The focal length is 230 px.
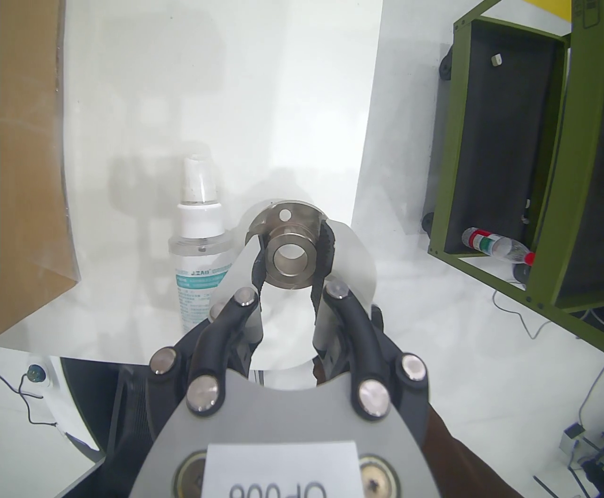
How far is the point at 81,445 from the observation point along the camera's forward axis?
0.597m

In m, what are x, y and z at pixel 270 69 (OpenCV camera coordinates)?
(-0.015, -0.105, 0.133)

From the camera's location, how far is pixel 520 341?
3.200ft

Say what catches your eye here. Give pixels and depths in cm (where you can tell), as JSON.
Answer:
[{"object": "spray bottle", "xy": [200, 251], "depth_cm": 13.5}, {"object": "flanged metal bushing", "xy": [289, 236], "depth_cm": 11.7}, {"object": "green rack", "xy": [541, 198]}]

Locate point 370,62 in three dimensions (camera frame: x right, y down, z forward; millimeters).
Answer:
(47, -112, 135)

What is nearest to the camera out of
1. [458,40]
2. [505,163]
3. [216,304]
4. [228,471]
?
[228,471]

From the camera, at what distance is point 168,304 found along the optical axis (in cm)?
17.6

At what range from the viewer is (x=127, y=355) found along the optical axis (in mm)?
188

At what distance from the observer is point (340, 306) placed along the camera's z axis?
0.273 ft

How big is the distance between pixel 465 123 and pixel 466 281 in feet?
1.963

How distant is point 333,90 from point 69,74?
0.541 ft

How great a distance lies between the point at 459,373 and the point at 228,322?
4.399 ft

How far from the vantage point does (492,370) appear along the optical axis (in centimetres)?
100.8

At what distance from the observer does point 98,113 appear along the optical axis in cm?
13.3

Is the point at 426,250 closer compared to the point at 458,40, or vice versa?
the point at 458,40

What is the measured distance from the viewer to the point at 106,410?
599mm

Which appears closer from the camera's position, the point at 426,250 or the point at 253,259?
the point at 253,259

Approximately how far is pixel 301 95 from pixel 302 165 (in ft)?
0.138
